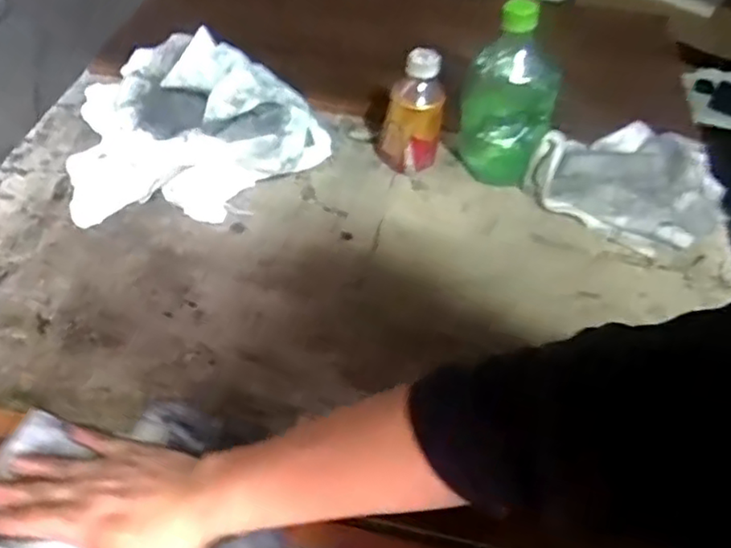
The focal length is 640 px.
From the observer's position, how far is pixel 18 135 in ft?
6.997

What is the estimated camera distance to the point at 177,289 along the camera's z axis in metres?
0.588

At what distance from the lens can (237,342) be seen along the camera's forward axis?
56.6 centimetres

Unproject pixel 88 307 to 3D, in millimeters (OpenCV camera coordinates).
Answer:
(-252, 30, 569)

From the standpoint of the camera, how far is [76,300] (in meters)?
0.573

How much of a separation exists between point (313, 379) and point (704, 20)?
7.828 feet

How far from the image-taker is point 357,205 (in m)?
0.691

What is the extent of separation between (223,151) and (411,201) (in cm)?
21.2

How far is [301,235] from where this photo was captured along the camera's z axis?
64.6 centimetres

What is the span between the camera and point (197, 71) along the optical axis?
2.381 feet

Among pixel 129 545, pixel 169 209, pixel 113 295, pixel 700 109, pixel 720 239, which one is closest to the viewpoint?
pixel 129 545

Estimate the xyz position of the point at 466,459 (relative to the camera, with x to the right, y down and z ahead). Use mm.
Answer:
(53, 99, 346)

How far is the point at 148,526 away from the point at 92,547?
39 mm

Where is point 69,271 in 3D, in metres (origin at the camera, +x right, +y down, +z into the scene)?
(-0.281, -0.002, 0.592)

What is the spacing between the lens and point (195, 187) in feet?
2.150

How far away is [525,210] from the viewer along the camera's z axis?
2.360 ft

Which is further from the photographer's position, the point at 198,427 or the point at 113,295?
the point at 113,295

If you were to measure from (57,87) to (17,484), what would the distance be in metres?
2.149

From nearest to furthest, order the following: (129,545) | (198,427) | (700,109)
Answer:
1. (129,545)
2. (198,427)
3. (700,109)

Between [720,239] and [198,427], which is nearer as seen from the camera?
[198,427]

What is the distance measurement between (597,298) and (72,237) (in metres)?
0.523

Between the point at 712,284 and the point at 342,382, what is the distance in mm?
403

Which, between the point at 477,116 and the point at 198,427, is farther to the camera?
the point at 477,116
